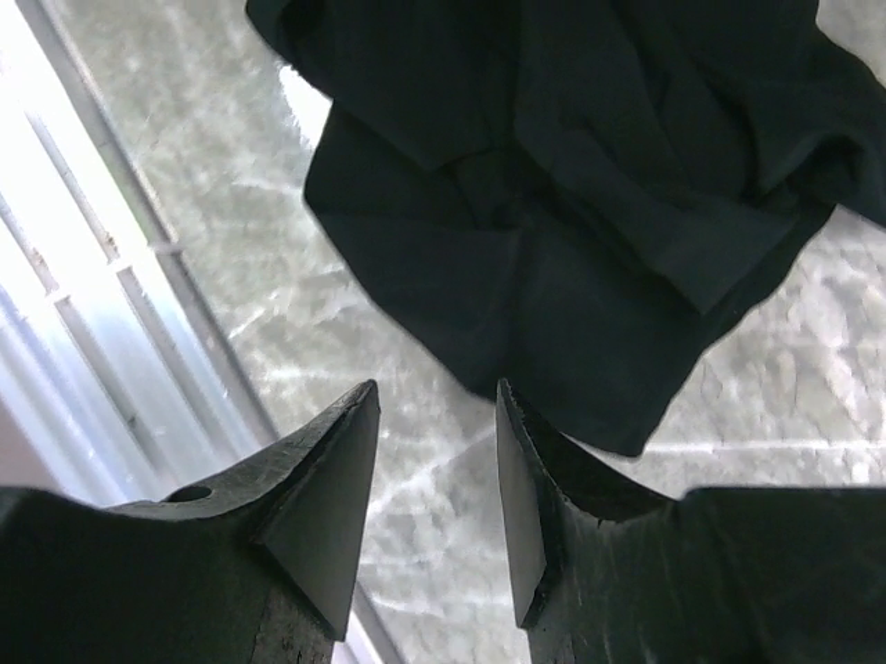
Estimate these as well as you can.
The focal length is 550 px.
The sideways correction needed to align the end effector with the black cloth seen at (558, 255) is 4.1 centimeters to the right.
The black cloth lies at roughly 18.8 centimeters from the camera.
